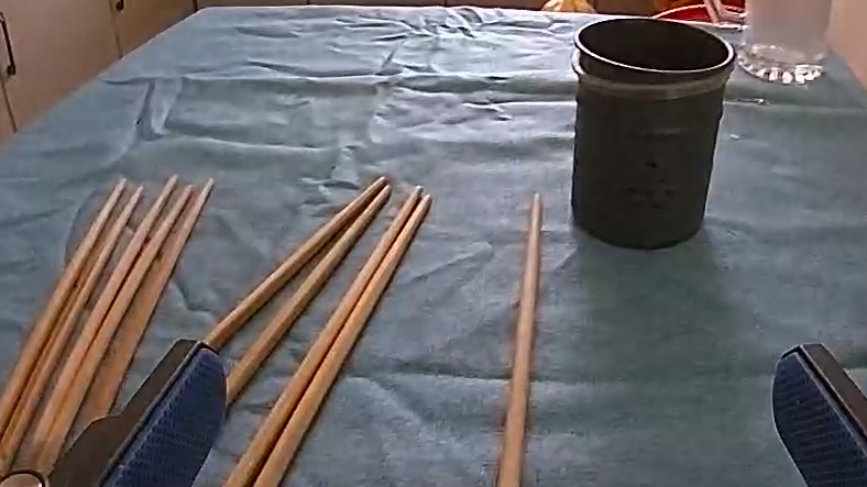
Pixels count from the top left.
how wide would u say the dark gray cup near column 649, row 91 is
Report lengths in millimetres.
69 millimeters
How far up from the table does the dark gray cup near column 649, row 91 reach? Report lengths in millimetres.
97 millimeters
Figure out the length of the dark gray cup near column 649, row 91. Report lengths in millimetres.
124 millimeters
